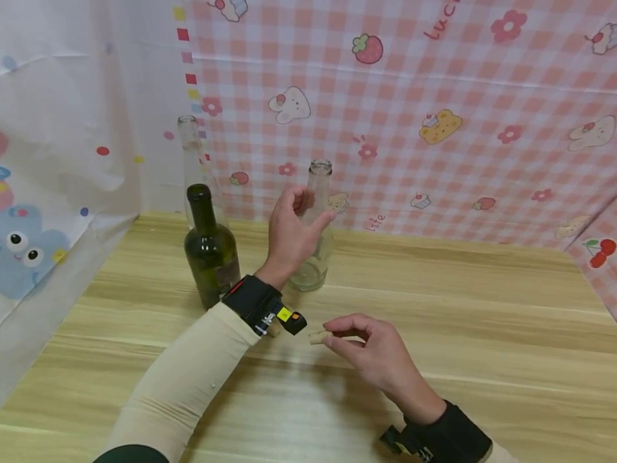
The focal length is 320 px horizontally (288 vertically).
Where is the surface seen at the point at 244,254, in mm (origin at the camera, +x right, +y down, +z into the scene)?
(-145, 57, 717)

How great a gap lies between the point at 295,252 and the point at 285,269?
0.029 m

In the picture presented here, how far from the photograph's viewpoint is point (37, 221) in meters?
0.487

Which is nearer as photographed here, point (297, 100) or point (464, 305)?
point (297, 100)

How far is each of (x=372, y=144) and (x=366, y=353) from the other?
0.394 meters

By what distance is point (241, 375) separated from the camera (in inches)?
19.63

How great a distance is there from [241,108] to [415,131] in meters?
0.304

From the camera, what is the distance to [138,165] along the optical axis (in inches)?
25.65

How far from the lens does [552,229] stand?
717mm

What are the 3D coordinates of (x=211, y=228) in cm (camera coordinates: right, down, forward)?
(-13.4, -0.4, 43.9)

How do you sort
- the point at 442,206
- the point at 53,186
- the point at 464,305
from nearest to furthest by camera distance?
the point at 53,186
the point at 464,305
the point at 442,206

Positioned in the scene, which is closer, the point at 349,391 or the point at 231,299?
the point at 231,299

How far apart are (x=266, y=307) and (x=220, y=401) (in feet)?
0.640

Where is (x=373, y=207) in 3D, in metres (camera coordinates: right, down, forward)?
(0.141, -0.057, 0.704)

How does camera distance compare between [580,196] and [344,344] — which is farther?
[580,196]

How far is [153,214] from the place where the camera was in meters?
0.760

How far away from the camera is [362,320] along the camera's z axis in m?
0.433

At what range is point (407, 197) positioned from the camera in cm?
68.1

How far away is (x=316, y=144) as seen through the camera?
23.83 inches

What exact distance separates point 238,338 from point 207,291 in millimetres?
144

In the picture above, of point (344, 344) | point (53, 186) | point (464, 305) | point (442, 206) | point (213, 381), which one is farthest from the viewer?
point (442, 206)

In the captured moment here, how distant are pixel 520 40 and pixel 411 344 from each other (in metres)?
0.537

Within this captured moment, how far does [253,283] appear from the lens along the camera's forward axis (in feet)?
1.370
